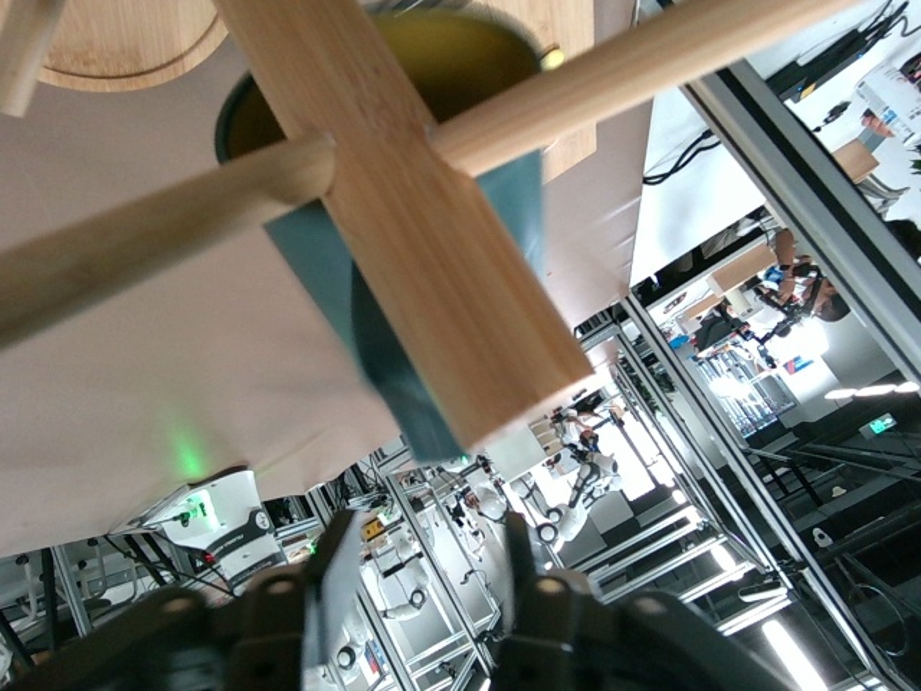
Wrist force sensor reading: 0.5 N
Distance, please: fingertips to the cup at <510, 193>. 114 mm.
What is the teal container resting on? The teal container is on the table with the pale pinkish-brown top.
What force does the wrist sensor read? 0.5 N
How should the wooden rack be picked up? Grip its thick upright post firmly.
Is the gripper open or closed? The gripper is open.
